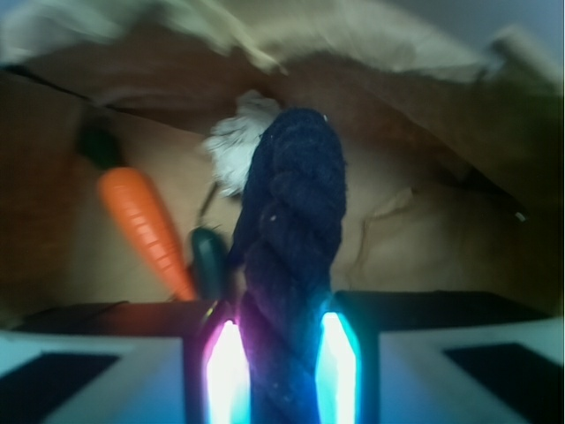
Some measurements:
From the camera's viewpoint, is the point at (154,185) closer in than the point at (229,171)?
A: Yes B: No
B

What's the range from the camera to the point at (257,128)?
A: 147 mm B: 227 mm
A

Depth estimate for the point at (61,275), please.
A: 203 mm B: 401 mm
A

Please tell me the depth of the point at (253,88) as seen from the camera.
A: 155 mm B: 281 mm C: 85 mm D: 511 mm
A

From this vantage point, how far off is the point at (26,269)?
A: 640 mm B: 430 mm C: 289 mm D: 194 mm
D

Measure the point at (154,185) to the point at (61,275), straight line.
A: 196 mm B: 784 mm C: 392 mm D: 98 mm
D

